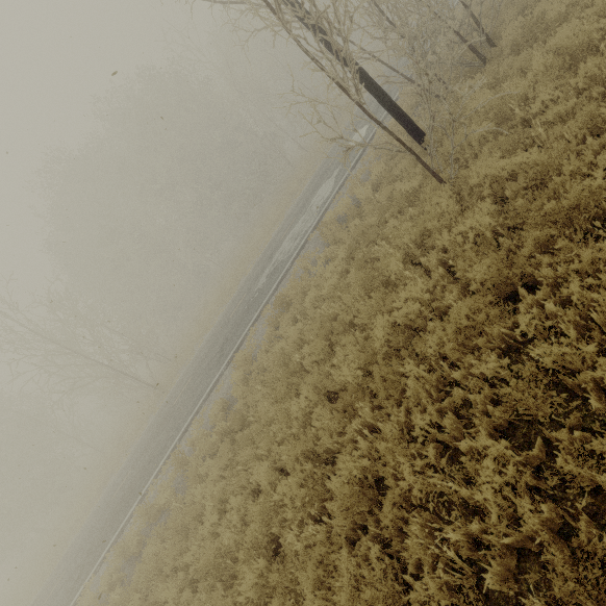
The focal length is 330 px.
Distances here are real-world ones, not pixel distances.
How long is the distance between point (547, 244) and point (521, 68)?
5719 mm

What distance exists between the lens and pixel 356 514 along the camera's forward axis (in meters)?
4.44

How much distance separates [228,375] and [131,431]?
591 inches

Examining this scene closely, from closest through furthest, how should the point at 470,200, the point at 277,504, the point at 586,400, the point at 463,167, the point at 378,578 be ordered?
the point at 586,400 → the point at 378,578 → the point at 277,504 → the point at 470,200 → the point at 463,167

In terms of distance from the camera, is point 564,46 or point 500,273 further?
point 564,46

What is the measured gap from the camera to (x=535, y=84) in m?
6.46

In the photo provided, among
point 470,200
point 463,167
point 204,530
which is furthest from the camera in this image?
point 463,167

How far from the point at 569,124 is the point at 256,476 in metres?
8.21

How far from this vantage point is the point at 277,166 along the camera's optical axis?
32.0 m

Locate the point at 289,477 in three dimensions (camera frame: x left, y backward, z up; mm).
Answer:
(216, -5348, -2755)

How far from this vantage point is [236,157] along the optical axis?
104ft

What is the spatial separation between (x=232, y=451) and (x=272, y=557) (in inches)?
121

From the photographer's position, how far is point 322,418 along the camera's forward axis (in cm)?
665

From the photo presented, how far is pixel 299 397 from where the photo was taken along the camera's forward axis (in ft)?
24.1

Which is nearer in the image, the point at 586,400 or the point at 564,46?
the point at 586,400

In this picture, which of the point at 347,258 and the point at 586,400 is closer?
the point at 586,400

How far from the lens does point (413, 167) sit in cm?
899

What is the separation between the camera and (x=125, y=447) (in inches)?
822

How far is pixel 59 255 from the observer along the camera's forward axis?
29454mm

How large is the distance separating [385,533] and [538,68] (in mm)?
8158

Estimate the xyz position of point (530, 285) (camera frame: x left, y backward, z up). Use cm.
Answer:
(-311, -468, 25)
